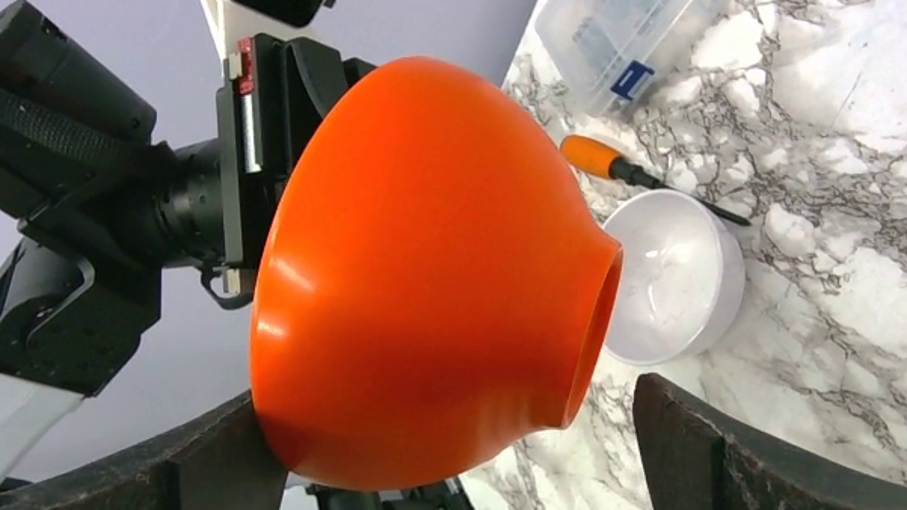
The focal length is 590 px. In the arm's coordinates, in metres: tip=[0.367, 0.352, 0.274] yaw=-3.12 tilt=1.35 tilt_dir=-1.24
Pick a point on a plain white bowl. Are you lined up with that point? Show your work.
Plain white bowl: pixel (682, 281)
Going straight down, the gripper lands at: (896, 438)
Gap right in the picture ≈ -0.103 m
Gap up in the picture ≈ 0.113 m
Picture right, in the arm's axes = (cos(yaw), sin(yaw)) = (cos(-3.12), sin(-3.12)) = (-1.000, -0.022)
Picture up, in the arm's axes = (-sin(yaw), cos(yaw)) = (0.022, -1.000)
Move = gap right × picture right + gap up × picture up = -0.103 × (-1.000, -0.022) + 0.113 × (0.022, -1.000) = (0.105, -0.111) m
Target = tip + move = (0.367, 0.352) + (0.105, -0.111) = (0.472, 0.241) m
Distance to move = √(0.105² + (-0.111)²) = 0.153 m
Lined up (within 0.02 m)? 0.153 ≥ 0.02, so no
